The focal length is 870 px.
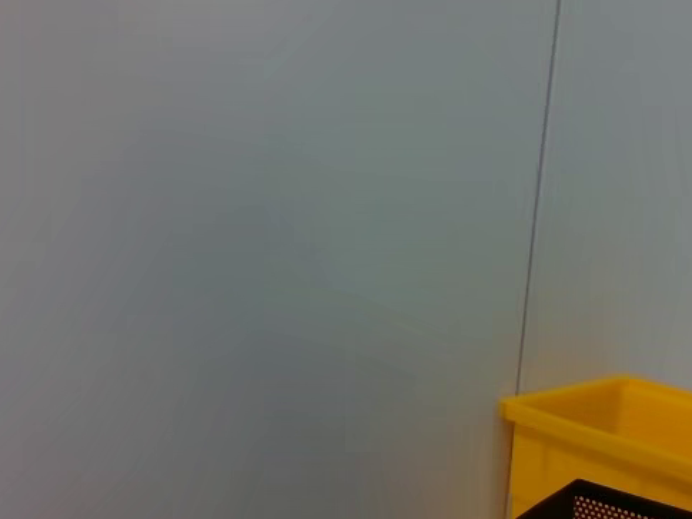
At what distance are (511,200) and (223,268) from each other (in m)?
0.195

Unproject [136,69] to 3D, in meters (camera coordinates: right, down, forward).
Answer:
(-0.082, -0.075, 0.343)

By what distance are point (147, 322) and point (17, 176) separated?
0.268ft

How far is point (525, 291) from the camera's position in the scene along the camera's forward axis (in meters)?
0.530

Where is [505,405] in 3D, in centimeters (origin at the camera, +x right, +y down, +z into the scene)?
(9.7, 8.9, 52.9)

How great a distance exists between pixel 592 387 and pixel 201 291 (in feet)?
1.030

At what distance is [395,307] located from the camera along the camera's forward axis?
1.503 feet

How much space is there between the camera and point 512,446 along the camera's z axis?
0.536 meters

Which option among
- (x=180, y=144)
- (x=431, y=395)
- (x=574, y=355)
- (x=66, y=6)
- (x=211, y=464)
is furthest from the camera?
(x=574, y=355)

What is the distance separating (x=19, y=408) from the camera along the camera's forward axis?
1.117 ft

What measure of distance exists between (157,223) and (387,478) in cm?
20.7

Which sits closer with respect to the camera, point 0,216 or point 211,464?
point 0,216

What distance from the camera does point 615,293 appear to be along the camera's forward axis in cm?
59.6

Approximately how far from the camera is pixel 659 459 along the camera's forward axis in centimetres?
45.6

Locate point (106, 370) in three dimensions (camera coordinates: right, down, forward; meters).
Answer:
(-0.099, 0.046, 0.360)

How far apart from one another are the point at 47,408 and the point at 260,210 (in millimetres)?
122

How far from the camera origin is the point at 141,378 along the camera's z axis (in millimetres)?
371

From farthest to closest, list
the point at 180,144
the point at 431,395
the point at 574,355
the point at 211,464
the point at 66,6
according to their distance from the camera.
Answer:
the point at 574,355
the point at 431,395
the point at 211,464
the point at 180,144
the point at 66,6

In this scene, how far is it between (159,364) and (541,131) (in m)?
0.265

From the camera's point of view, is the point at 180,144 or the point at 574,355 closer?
the point at 180,144

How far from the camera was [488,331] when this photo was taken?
51.3 centimetres

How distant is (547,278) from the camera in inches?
21.31
